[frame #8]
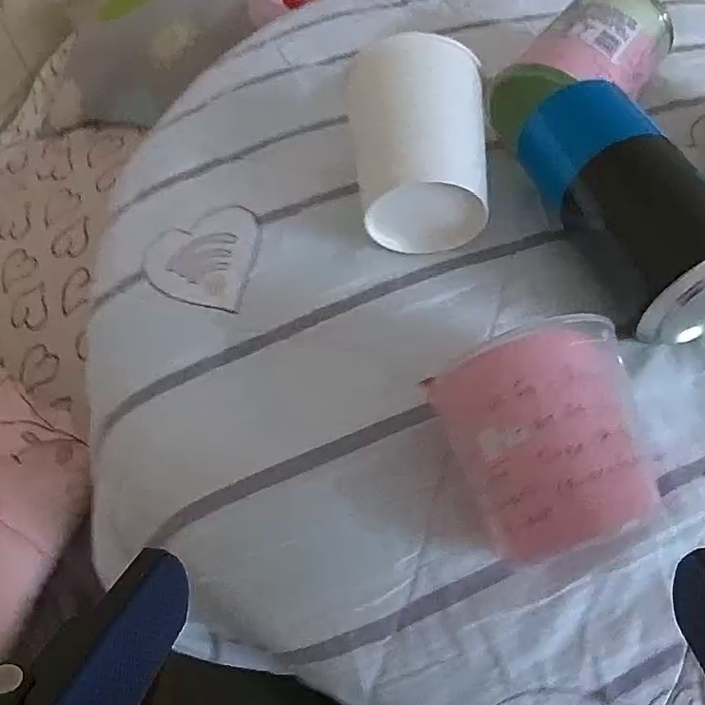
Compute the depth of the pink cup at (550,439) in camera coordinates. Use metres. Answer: around 0.171 metres
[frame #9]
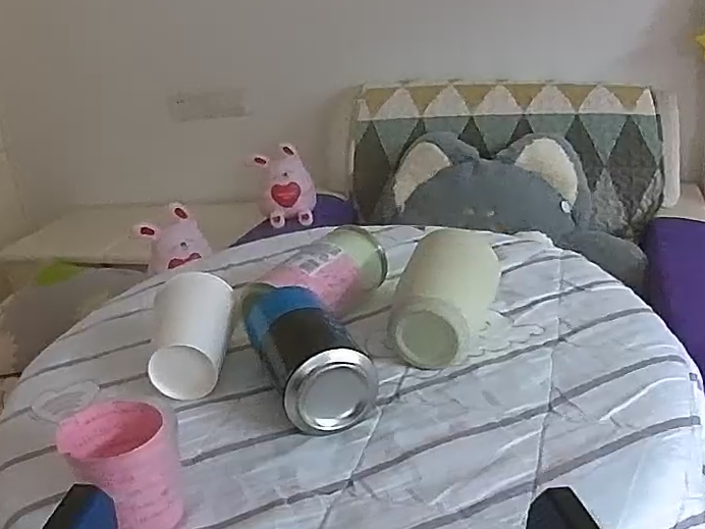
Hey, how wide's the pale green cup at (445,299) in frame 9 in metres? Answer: around 0.076 metres
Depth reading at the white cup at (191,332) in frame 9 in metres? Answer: around 0.457 metres
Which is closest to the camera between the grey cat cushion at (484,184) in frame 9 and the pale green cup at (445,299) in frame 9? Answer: the pale green cup
